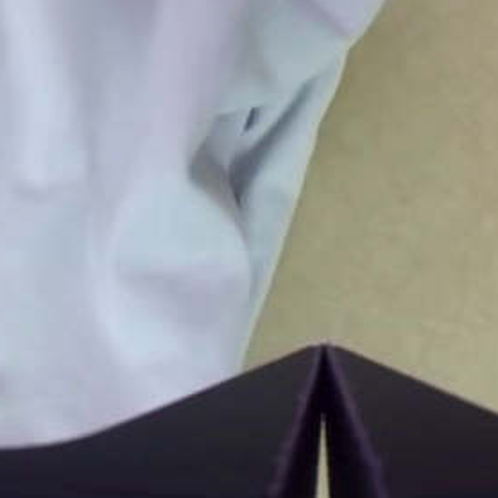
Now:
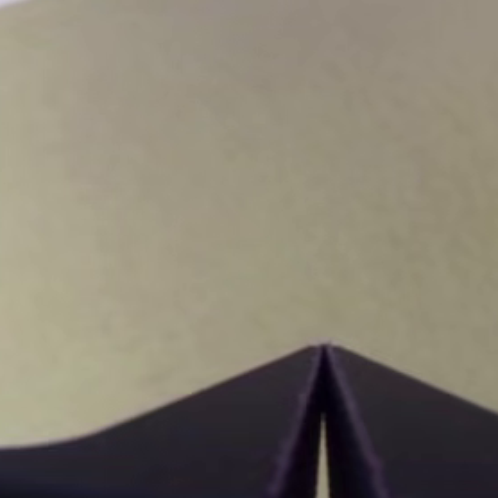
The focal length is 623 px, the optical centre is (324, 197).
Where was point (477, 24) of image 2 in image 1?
out of view
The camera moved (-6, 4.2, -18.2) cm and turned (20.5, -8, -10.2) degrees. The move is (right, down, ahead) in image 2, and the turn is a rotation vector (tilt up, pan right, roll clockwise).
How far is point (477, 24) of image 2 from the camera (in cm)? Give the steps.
In image 1: out of view, so can't triangulate
Depth by eye ~ 58.0 cm
